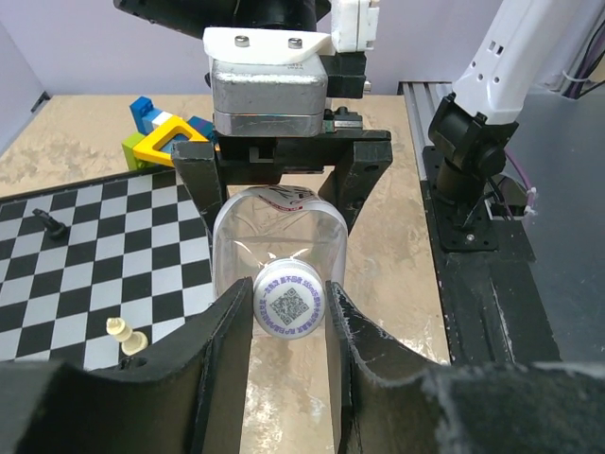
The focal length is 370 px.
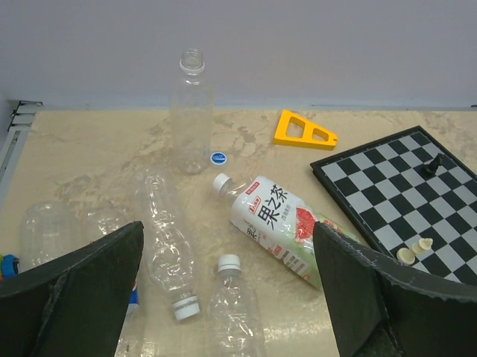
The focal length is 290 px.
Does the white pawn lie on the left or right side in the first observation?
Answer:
Left
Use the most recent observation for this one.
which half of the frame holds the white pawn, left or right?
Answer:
Right
